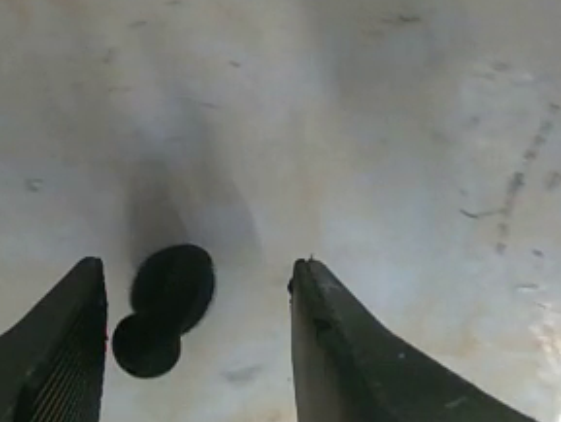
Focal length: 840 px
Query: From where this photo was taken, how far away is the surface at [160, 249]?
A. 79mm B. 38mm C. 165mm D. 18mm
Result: C
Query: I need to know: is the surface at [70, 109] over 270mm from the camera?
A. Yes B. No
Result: B
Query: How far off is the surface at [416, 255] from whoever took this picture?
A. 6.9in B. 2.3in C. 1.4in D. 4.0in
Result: A
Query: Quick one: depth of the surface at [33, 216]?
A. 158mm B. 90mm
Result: A
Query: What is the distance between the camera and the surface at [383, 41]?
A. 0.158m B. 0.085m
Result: A
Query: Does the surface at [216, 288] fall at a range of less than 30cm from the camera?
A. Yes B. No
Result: A
